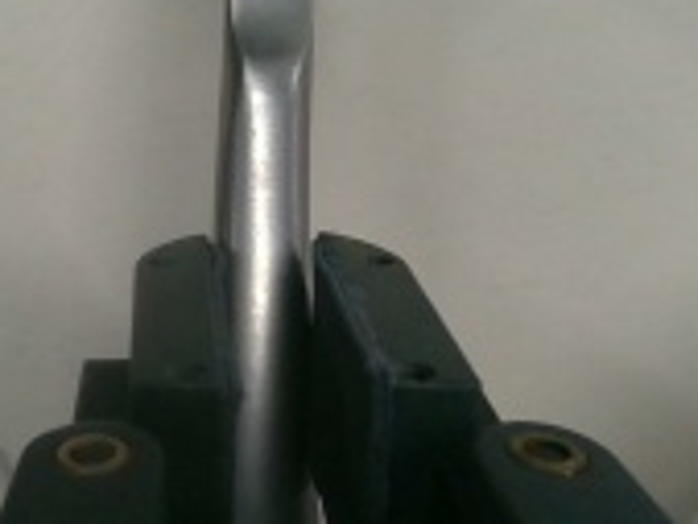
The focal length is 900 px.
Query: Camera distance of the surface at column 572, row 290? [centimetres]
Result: Approximately 15.2 cm
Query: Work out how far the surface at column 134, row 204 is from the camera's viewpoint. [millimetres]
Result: Approximately 145 mm
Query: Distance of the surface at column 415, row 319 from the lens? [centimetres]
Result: Approximately 8.8 cm
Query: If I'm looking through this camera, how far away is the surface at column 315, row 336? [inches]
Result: Approximately 3.8 in
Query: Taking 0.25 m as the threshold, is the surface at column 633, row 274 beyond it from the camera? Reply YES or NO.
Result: NO
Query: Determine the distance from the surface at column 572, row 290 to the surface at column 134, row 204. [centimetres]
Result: Approximately 7.2 cm
